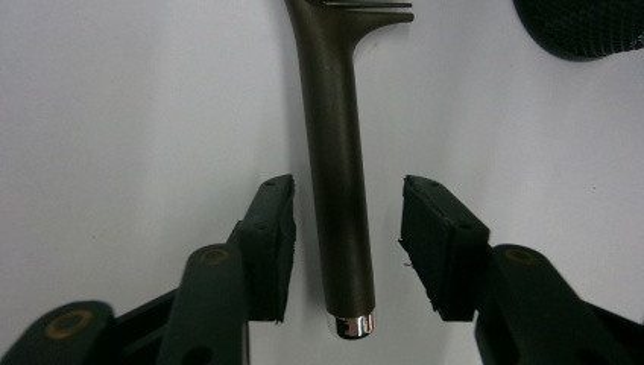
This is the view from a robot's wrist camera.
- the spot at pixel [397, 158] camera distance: 0.134 m
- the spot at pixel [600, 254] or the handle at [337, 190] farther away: the spot at pixel [600, 254]
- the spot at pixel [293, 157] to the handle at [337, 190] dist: 0.023 m
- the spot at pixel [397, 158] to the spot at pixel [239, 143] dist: 0.063 m
